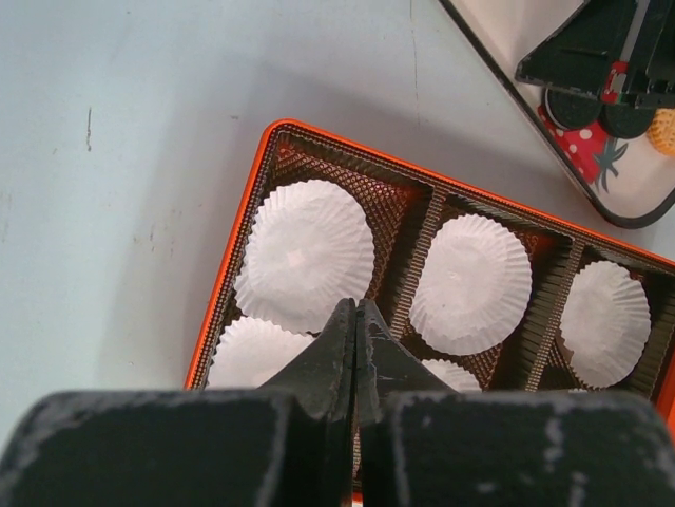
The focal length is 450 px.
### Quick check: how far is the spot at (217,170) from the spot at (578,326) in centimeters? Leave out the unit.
27

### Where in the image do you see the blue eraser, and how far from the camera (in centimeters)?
Not found.

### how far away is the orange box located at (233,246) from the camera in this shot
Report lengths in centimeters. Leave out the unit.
26

